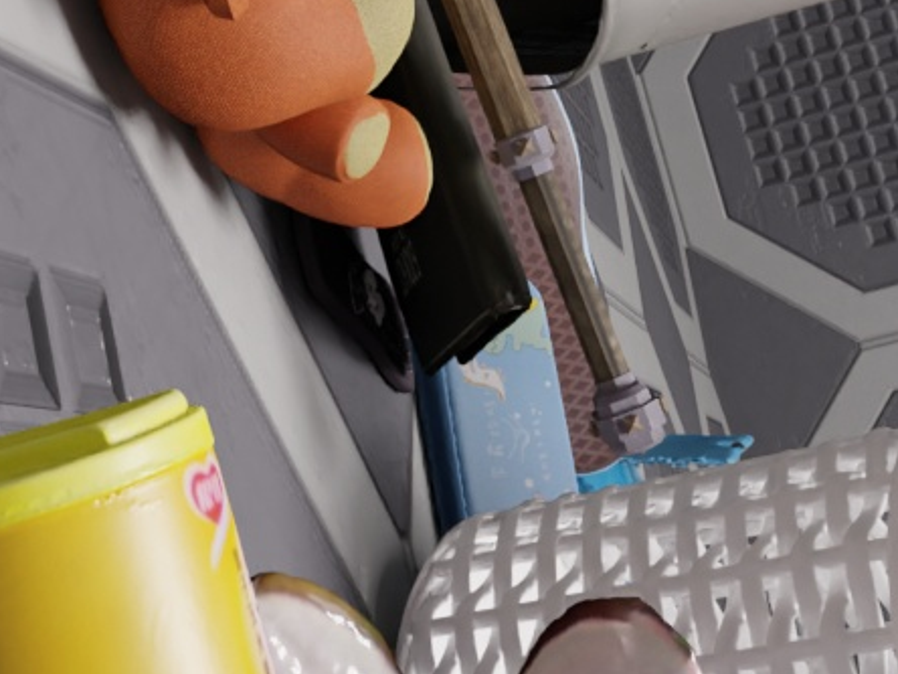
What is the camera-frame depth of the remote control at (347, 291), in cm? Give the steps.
Edge pixels: (290, 212), (411, 392)
True size across the view: about 8.5 cm
Apparent size = sqrt((411 - 290)^2 + (392 - 212)^2) = 217 px
Focal length: about 1860 px
Distance from the camera = focal length * true size / apparent size = 1860 * 8.5 / 217 = 72.9 cm
